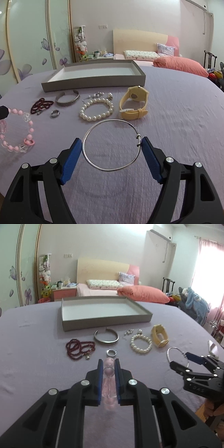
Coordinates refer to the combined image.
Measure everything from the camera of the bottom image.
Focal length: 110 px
Q: What's the depth of the grey open tray located at (106, 323) in this frame? (Unit: cm) Just the number.
A: 33
Q: What's the depth of the surface at (150, 255) in this frame? (Unit: cm) Just the number.
A: 208
Q: What's the depth of the surface at (28, 331) in this frame? (Unit: cm) Just the number.
A: 26
Q: What's the depth of the silver cuff located at (106, 337) in this frame? (Unit: cm) Just the number.
A: 29
Q: What's the depth of the surface at (102, 277) in this frame? (Unit: cm) Just the number.
A: 205
Q: What's the depth of the surface at (156, 263) in this frame? (Unit: cm) Just the number.
A: 228
